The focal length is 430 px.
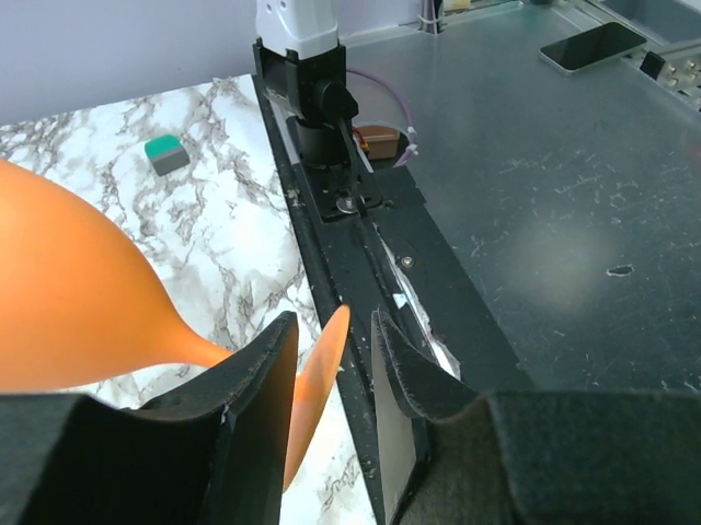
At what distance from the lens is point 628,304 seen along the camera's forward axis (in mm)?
378

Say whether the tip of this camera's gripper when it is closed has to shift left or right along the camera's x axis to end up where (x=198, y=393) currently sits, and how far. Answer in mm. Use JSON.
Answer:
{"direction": "left", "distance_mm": 22}

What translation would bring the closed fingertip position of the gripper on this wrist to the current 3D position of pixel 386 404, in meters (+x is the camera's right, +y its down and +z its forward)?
(0.015, 0.015, -0.043)

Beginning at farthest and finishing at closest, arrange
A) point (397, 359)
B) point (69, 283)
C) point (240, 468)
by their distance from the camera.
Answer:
point (69, 283)
point (397, 359)
point (240, 468)

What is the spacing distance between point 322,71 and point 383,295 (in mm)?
216

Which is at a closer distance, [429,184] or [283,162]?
[429,184]

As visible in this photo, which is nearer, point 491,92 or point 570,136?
point 570,136

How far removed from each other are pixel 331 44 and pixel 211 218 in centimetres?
22.2

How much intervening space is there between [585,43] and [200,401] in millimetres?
771

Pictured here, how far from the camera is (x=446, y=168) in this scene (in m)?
0.50

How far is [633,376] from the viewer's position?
338mm

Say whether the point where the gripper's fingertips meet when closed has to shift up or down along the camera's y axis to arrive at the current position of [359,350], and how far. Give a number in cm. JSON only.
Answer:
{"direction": "down", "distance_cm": 5.3}

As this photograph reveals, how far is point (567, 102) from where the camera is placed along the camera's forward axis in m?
0.56

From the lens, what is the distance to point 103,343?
14.0 cm

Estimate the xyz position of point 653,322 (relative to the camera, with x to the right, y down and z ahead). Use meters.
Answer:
(0.259, 0.047, 0.367)

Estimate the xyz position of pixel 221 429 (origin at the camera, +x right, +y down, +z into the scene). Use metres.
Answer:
(-0.021, 0.026, 0.069)

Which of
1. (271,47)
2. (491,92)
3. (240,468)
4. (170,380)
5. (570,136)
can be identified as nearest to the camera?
(240,468)

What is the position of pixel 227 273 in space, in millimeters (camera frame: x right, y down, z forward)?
(-127, 6, 430)

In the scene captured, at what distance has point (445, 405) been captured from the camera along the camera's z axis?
72mm

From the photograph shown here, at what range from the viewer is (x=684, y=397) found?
0.04m

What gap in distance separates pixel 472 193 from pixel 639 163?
200 millimetres

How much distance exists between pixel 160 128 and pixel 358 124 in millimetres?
277

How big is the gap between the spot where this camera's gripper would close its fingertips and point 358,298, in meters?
0.26

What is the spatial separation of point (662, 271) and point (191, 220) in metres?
0.48

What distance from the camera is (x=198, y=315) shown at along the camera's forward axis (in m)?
0.40

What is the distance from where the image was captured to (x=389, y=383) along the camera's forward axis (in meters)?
0.10

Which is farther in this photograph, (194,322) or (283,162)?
(283,162)
